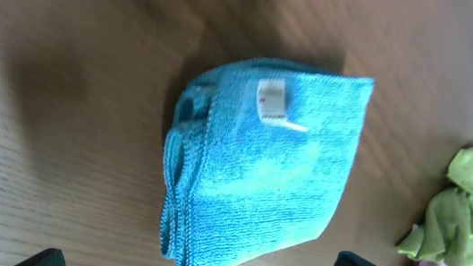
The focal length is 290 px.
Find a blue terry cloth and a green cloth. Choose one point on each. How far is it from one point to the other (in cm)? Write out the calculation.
Blue terry cloth: at (257, 174), depth ≈ 16.6 cm
Green cloth: at (443, 241), depth ≈ 42.5 cm
Gap across the image ≈ 34.9 cm
Depth gap = 42.5 - 16.6 = 25.9 cm
Distance = sqrt(gap across the image^2 + depth gap^2) = sqrt(34.9^2 + 25.9^2) = 43.5 cm
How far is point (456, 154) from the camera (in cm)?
45.8
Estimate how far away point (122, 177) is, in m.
0.173
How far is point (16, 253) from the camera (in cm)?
15.5
